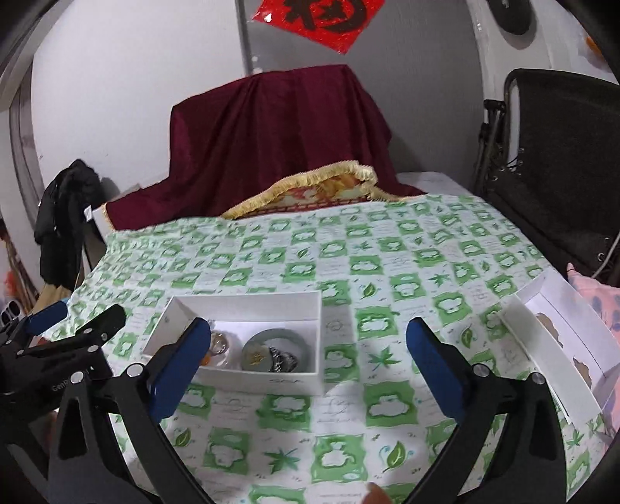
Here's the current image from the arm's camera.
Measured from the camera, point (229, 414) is 17.6 centimeters away.
